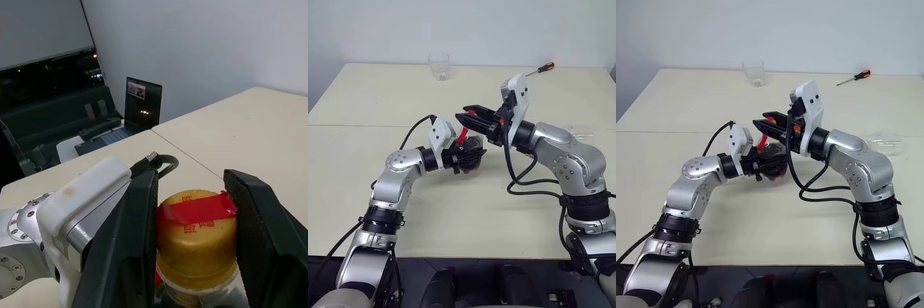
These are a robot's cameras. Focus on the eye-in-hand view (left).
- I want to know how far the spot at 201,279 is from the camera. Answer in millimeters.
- 81 millimeters
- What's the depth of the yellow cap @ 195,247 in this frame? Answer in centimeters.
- 7.7 centimeters
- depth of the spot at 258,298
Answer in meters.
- 0.064 meters
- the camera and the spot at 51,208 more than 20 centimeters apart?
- no
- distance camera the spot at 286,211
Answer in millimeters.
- 67 millimeters
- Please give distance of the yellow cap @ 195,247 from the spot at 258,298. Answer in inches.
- 0.8 inches
